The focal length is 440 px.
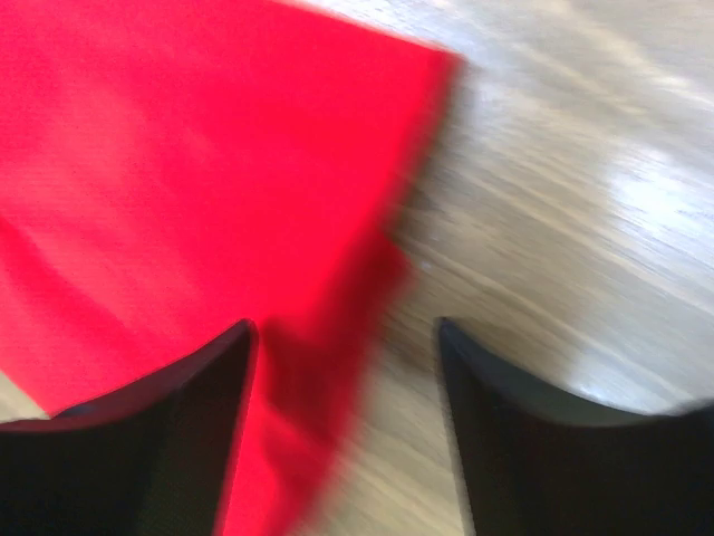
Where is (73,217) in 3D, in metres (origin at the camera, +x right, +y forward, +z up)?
(-0.140, 0.212, 0.026)

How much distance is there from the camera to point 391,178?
14.5cm

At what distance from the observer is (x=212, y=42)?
0.157 metres

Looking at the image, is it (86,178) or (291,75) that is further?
(86,178)

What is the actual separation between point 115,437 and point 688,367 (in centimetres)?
14.5

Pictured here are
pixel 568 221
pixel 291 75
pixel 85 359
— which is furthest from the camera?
pixel 85 359

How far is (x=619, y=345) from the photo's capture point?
13.1 cm

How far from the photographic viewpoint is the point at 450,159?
0.137 m

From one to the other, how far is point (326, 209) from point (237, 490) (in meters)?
0.143

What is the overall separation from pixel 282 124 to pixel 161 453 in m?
0.113

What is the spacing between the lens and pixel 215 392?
0.356ft

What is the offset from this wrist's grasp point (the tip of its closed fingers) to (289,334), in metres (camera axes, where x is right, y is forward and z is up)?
(-0.022, 0.027, -0.006)

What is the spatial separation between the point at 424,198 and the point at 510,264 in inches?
1.36

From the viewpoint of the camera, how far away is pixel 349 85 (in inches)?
5.57

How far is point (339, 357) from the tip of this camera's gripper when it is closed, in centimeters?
2.6

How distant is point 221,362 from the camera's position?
11.3cm

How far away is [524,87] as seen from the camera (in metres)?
0.124

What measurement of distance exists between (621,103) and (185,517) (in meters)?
0.146

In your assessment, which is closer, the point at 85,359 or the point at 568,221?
the point at 568,221

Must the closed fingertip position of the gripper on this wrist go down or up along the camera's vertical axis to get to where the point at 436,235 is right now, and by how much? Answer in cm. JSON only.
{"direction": "up", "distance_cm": 3.1}

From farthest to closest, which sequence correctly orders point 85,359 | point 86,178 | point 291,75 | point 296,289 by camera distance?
point 85,359, point 86,178, point 296,289, point 291,75

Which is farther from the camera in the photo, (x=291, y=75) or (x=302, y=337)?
(x=302, y=337)

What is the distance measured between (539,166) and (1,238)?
0.891ft

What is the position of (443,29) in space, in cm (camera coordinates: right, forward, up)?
(2.5, 12.8, 7.1)

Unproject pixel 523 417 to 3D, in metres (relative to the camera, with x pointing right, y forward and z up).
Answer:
(0.026, 0.069, -0.023)

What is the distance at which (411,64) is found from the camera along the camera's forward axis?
13.3cm

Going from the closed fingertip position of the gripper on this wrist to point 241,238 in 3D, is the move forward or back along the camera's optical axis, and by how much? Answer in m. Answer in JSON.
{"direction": "forward", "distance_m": 0.025}
